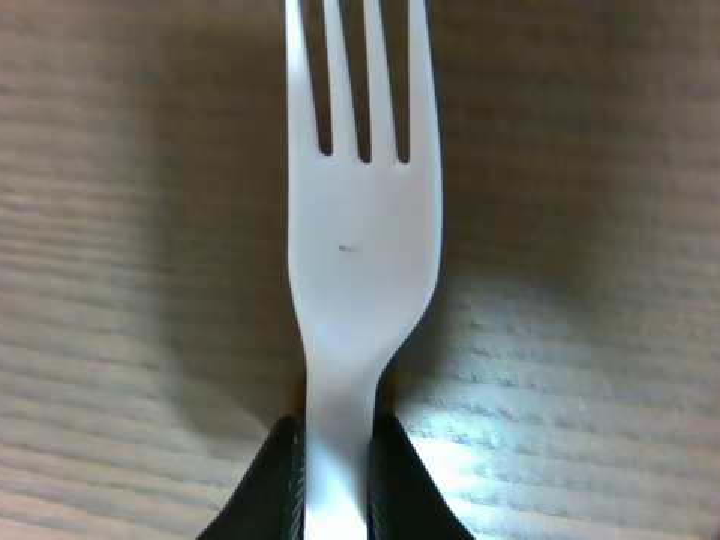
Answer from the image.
<question>What's the distance between the point at (110, 437) and the point at (353, 479), in mm? No need to be exact. Digits only.</question>
<answer>52</answer>
<question>Does the gap between the lens and the point at (110, 437) exceed 50 mm?</question>
<answer>Yep</answer>
<question>Could you estimate how far the point at (5, 257) is from the camera, in mm? No need to be exact. Digits only.</question>
<answer>87</answer>
<question>I want to know how far the point at (353, 479) is from the camera. Use mm. No need to be exact. Digits only.</question>
<answer>95</answer>
<question>Now find how far the point at (26, 291) is from the point at (200, 132). Use mm. No need to be exact. Digits only.</question>
<answer>47</answer>
